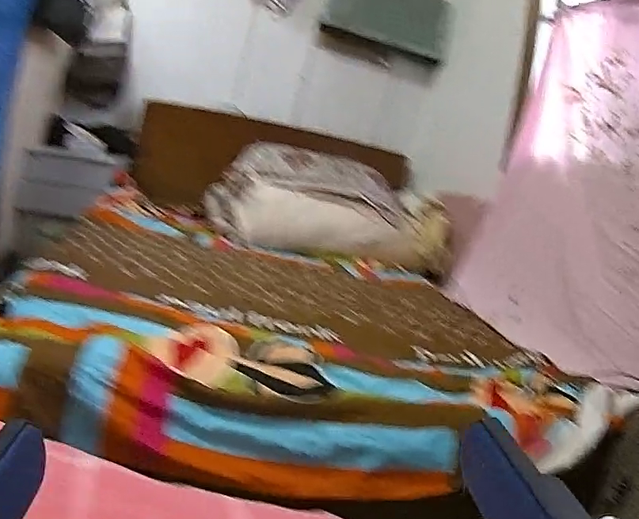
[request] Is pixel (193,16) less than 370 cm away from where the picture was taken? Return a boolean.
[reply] true
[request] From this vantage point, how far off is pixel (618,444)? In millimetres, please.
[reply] ~713 mm
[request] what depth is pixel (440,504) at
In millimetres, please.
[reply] ~620 mm
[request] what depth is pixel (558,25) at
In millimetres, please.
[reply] ~1604 mm
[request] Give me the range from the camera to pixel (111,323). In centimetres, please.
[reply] ~74.8 cm
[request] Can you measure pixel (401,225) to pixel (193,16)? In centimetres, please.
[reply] ~153.9 cm
